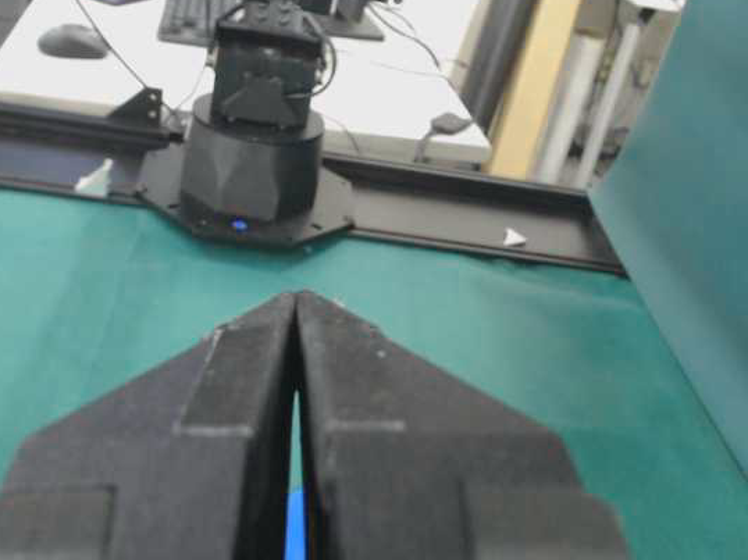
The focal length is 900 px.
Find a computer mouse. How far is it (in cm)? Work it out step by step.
Pixel: (74, 39)
Opposite edges: (38, 41), (103, 41)
Size in the image = 103 - 38 = 65 px
Actual size ≈ 7.9 cm
Depth = focal length * actual size / size in the image = 900 * 7.9 / 65 = 109.4 cm
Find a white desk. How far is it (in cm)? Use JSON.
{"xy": [136, 42], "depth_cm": 120.5}
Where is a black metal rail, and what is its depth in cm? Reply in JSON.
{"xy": [526, 236], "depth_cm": 86.6}
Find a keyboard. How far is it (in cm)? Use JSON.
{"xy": [185, 7], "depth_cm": 137.9}
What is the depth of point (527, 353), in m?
0.684
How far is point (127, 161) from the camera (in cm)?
85.5
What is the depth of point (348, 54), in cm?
133.6
